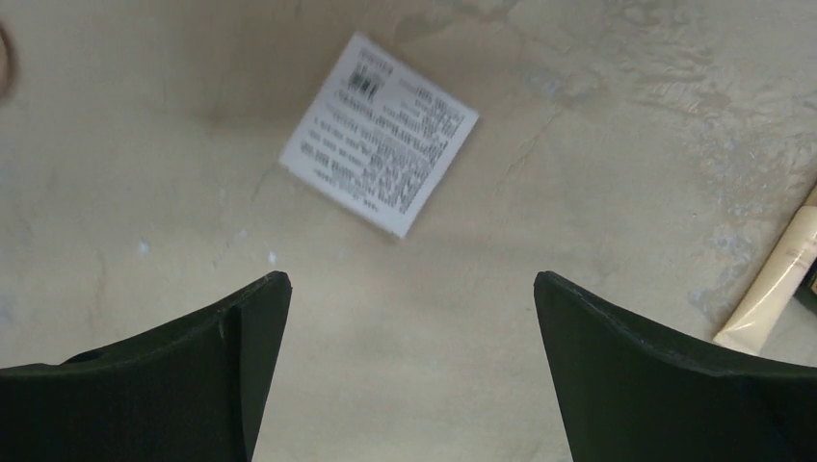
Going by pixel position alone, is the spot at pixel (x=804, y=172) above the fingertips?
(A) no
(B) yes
(B) yes
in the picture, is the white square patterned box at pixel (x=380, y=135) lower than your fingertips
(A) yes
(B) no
(B) no
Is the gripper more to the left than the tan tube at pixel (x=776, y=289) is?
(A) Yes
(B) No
(A) Yes
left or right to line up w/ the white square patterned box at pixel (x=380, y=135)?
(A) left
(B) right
(A) left
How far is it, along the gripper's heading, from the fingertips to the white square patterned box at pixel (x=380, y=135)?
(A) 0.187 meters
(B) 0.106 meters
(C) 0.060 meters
(B) 0.106 meters
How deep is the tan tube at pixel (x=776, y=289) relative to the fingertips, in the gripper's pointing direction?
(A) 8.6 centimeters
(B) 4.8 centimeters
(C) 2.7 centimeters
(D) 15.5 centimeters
(B) 4.8 centimeters
